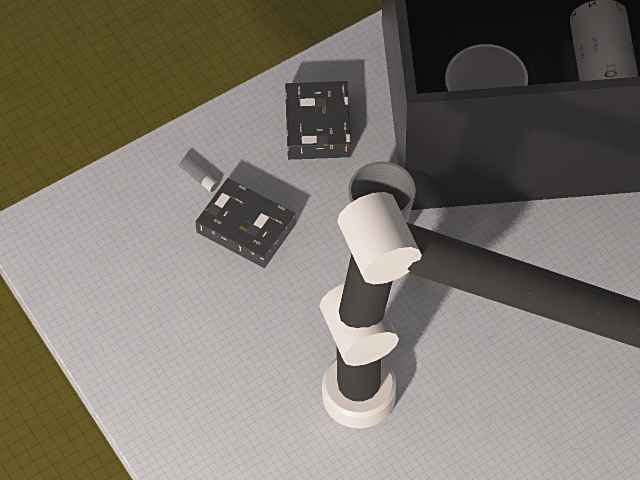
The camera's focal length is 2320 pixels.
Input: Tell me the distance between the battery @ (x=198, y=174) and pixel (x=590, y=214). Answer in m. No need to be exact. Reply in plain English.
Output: They're about 0.4 m apart.
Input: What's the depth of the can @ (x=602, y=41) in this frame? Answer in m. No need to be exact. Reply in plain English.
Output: Its depth is about 2.6 m.
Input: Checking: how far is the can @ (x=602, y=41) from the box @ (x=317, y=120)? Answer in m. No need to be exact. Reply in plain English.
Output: 0.3 m or so.
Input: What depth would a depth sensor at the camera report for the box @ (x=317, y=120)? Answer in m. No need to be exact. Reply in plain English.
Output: Its depth is about 2.6 m.
